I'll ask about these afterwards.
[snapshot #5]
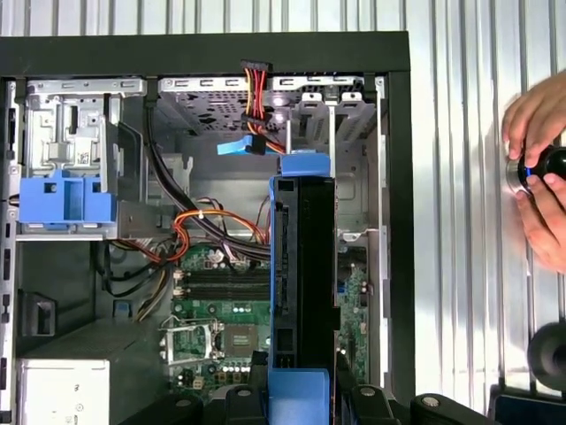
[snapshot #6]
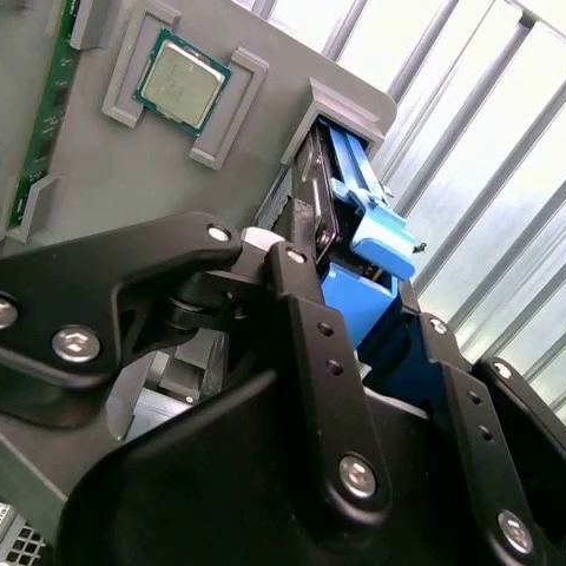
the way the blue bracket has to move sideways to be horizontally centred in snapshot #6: left.
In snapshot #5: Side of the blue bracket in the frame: left.
